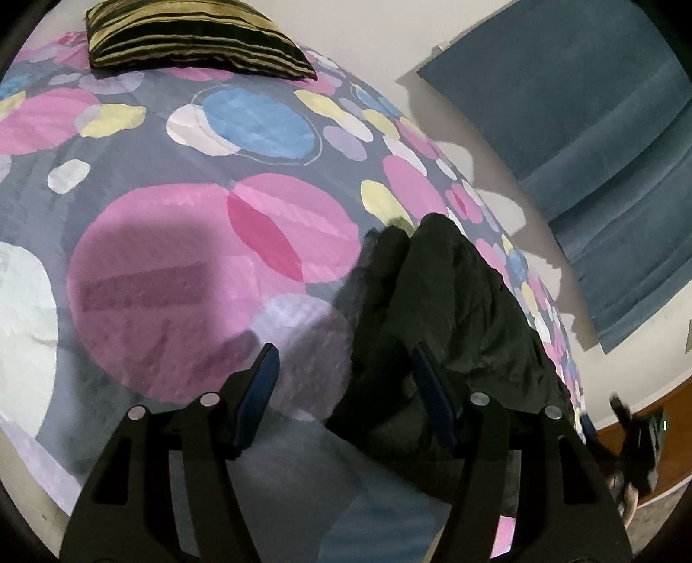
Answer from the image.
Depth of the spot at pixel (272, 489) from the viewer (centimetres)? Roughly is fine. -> About 10 cm
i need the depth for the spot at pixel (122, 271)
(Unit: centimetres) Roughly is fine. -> About 10 cm
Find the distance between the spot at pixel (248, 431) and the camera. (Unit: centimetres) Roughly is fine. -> About 7 cm
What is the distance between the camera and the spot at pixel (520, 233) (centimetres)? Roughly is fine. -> About 85 cm
